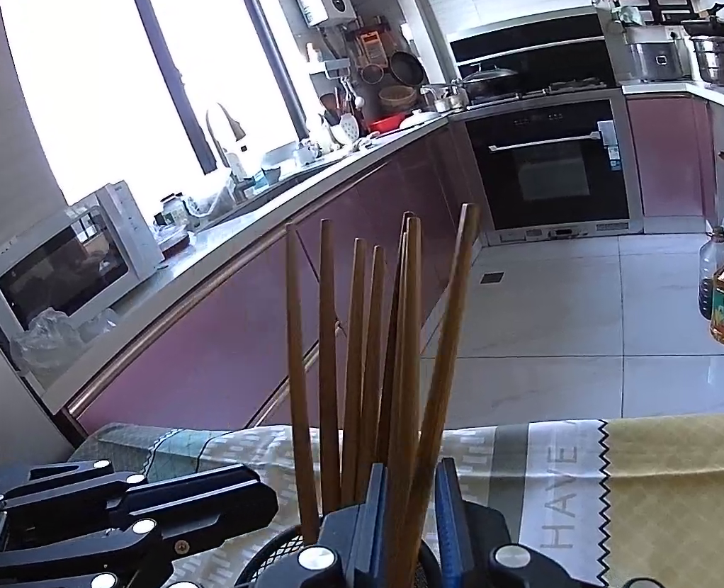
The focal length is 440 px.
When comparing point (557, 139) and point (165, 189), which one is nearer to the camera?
point (165, 189)

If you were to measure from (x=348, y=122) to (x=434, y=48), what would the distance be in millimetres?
806

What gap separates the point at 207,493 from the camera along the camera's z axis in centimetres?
12.8

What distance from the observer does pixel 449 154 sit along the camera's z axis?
2124mm

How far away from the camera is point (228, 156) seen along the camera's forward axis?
156.7 cm

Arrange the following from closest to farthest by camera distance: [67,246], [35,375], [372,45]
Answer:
[35,375], [67,246], [372,45]

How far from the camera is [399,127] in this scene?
2175 mm

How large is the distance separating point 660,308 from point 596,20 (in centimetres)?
163.7

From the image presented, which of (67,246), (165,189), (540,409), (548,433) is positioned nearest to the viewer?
(548,433)

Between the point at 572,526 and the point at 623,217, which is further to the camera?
the point at 623,217

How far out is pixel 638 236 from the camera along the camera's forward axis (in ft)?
6.22

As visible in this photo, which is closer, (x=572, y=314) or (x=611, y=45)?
(x=572, y=314)

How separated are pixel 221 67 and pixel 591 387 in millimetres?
2066

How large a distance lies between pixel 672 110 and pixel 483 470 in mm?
2102

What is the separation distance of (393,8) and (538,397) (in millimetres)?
2446

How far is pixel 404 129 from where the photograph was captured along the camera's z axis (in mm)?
1999

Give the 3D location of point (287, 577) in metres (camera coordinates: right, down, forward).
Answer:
(-0.015, 0.051, 0.066)

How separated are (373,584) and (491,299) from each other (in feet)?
6.25

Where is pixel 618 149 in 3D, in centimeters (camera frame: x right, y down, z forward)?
(119.2, -75.3, 175.4)

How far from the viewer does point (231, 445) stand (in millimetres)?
365

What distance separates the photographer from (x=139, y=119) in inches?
57.00

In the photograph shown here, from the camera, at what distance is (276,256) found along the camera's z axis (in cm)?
106.9

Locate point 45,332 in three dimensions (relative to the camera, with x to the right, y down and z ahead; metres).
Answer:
(-0.530, 0.036, 0.585)
